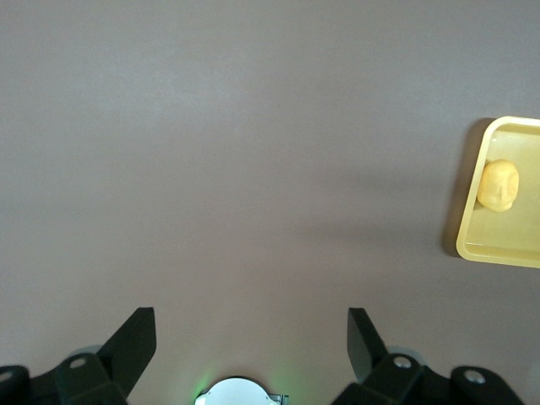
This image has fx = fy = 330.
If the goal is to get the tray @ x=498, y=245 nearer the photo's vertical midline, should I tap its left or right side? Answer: right
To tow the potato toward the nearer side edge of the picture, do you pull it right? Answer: yes
